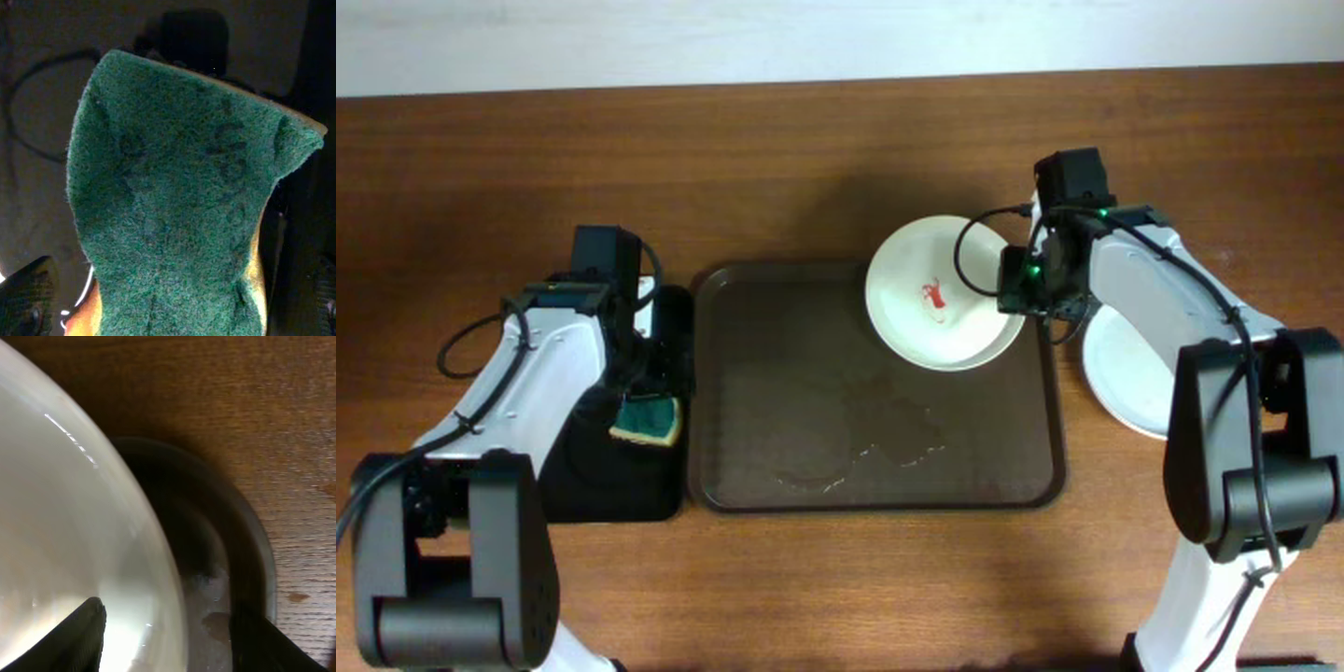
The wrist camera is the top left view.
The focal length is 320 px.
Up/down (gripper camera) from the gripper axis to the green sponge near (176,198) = up
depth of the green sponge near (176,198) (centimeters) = 9.5
